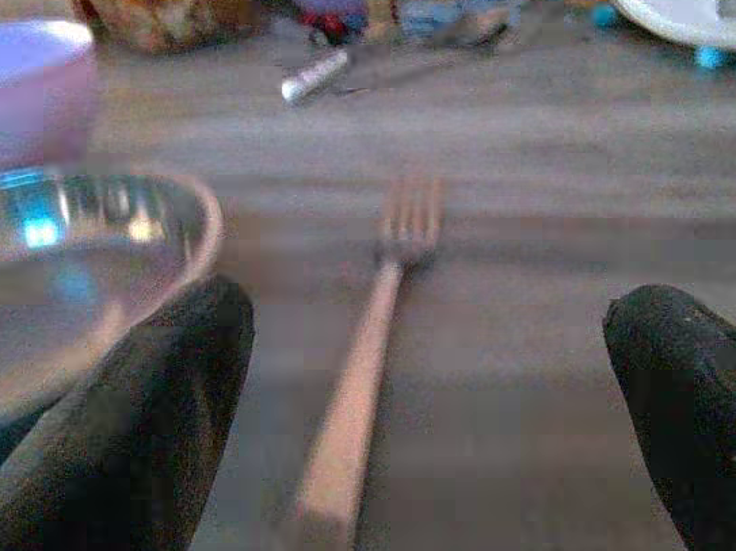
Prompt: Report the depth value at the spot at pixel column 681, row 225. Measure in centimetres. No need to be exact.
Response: Roughly 19 cm from the viewpoint.

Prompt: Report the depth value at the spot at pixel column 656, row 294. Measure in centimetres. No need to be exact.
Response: Roughly 9 cm from the viewpoint.

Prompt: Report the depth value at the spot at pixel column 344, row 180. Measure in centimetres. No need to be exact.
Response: Roughly 24 cm from the viewpoint.

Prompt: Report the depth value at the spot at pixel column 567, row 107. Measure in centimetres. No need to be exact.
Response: Roughly 30 cm from the viewpoint.

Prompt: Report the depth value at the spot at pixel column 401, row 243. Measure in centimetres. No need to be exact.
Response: Roughly 20 cm from the viewpoint.

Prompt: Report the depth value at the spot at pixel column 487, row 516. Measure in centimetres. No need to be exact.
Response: Roughly 11 cm from the viewpoint.

